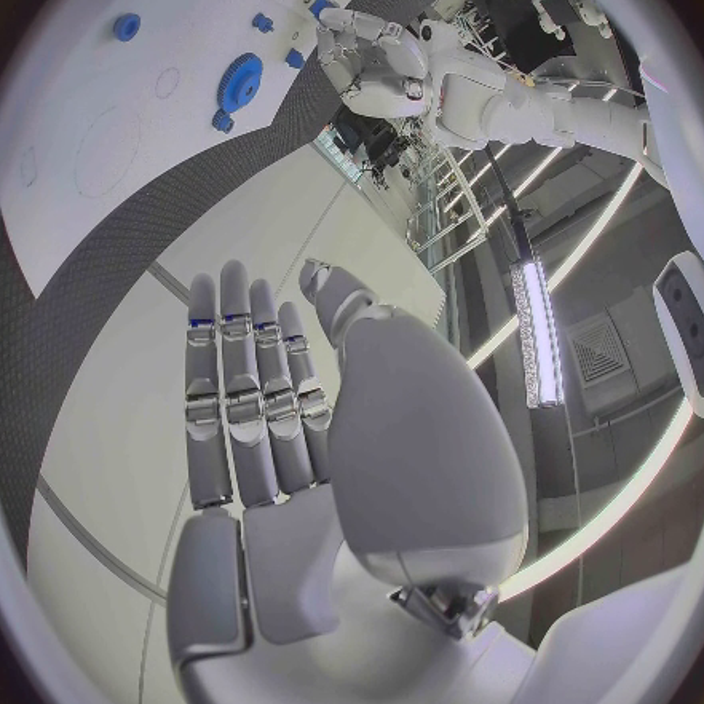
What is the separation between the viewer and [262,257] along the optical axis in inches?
50.01

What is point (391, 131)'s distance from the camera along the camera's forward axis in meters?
1.57

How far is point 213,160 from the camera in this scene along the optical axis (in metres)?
0.24

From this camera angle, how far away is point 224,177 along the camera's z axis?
0.32 m

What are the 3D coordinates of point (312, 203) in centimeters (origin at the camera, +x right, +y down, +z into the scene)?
(-27.5, -81.8, 134.7)

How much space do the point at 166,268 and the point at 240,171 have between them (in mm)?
1002

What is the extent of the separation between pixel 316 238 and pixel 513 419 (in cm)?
256.4

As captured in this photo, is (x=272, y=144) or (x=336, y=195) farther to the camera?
(x=336, y=195)

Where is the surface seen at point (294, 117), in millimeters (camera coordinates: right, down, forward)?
(-131, -425, 371)

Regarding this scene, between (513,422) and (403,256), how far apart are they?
6.586 feet

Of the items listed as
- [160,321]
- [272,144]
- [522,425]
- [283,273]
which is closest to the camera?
[272,144]

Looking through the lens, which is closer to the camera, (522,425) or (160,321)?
(160,321)

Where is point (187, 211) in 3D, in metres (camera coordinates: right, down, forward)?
(-0.274, -0.188, 0.271)

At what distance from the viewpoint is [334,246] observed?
1424mm

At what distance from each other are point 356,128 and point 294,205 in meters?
0.95

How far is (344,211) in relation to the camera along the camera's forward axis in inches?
54.61

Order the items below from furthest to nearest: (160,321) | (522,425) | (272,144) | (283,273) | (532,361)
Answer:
(522,425)
(283,273)
(160,321)
(532,361)
(272,144)

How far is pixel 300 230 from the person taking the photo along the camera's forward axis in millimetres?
1358

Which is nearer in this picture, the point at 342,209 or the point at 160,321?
the point at 160,321

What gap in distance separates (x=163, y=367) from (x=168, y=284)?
1.223 feet

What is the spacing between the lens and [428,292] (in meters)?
1.71

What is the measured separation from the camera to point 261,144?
34.5 cm

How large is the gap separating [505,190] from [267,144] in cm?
75.6
